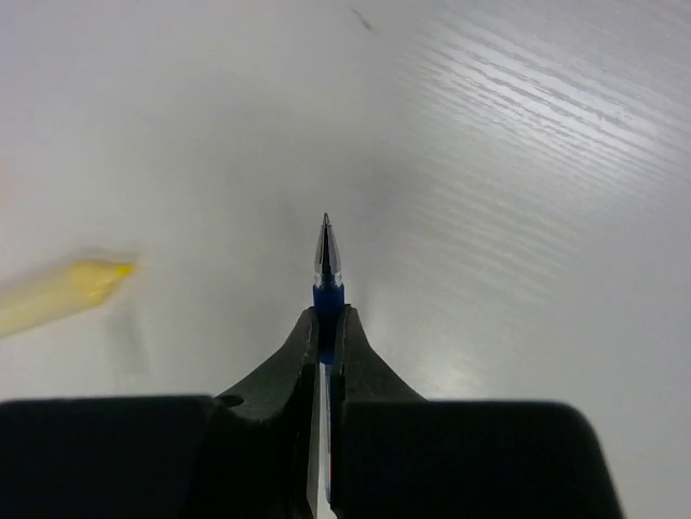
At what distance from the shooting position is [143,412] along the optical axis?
33 millimetres

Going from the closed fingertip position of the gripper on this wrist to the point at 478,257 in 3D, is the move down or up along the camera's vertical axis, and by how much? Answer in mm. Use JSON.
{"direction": "up", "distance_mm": 21}

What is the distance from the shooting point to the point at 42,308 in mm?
222

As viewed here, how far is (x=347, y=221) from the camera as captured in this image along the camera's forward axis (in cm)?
19.1

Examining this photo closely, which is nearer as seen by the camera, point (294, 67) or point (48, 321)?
point (294, 67)

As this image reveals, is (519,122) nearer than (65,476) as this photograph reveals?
No

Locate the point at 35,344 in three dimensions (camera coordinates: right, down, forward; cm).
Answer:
(-17.6, 4.6, 23.7)

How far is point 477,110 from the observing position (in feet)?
0.56

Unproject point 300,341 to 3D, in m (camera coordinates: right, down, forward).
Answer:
(-0.012, 0.020, 0.110)

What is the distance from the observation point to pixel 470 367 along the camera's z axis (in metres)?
0.20

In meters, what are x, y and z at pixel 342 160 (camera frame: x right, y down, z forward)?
(-0.002, -0.044, 0.186)

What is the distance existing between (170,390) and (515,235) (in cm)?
19.2

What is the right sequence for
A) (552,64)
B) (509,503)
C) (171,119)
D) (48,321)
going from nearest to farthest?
1. (509,503)
2. (552,64)
3. (171,119)
4. (48,321)

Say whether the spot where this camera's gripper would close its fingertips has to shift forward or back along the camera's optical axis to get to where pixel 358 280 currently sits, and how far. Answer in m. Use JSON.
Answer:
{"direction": "forward", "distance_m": 0.048}

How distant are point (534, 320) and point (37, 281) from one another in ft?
0.83

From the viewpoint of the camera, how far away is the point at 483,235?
183 millimetres

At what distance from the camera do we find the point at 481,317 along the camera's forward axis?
191mm

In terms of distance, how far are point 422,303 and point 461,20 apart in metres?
0.12

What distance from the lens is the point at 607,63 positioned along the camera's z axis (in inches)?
6.33

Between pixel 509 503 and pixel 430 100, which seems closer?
pixel 509 503

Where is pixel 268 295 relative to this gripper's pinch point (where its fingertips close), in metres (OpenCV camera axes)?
(-0.033, -0.003, 0.057)

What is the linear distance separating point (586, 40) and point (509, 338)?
0.406 feet

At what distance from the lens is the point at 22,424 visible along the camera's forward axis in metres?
0.03

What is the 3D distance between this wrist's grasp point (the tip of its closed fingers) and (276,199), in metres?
0.07

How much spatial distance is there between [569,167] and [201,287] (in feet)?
0.57

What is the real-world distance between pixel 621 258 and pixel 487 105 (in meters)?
0.08

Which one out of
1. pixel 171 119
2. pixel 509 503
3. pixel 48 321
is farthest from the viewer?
pixel 48 321
